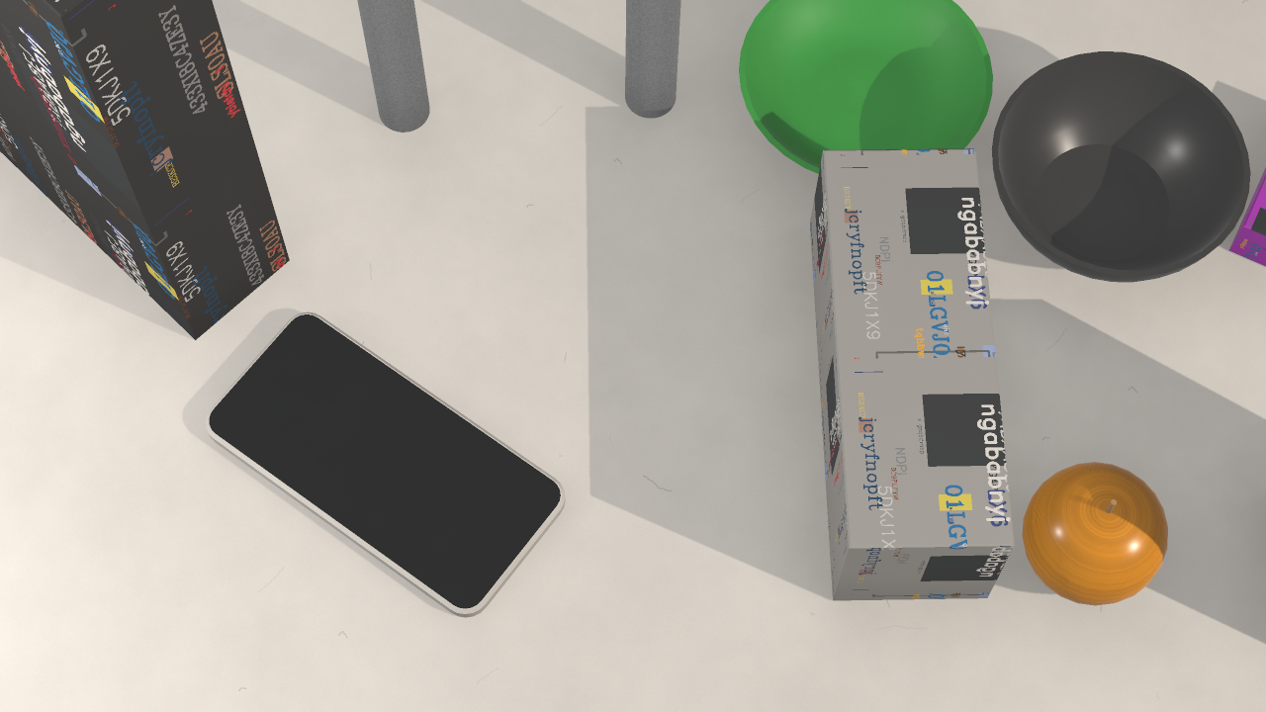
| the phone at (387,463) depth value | 968 mm |
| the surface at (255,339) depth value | 1002 mm |
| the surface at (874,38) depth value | 1069 mm |
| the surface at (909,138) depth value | 1045 mm |
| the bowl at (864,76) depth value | 1060 mm |
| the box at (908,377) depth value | 919 mm |
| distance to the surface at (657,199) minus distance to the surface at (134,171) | 175 mm |
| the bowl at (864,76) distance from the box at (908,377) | 204 mm |
